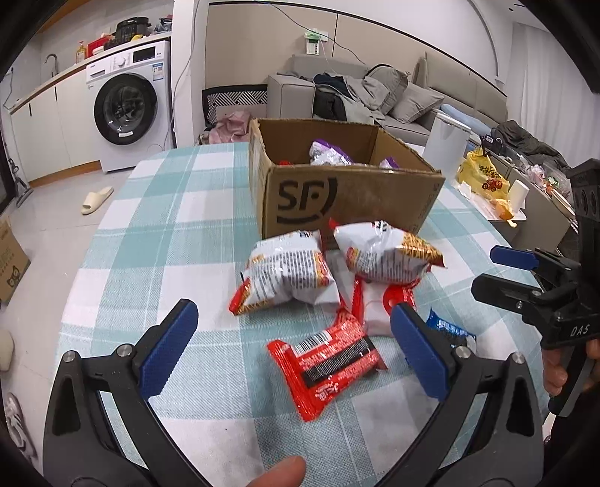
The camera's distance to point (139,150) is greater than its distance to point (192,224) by 1143 millimeters.
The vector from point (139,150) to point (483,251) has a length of 2095 millimeters.
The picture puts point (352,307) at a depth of 231 millimeters.
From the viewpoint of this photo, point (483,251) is 343 millimeters away.
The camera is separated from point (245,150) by 546 millimeters.
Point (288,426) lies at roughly 146 millimeters from the camera.
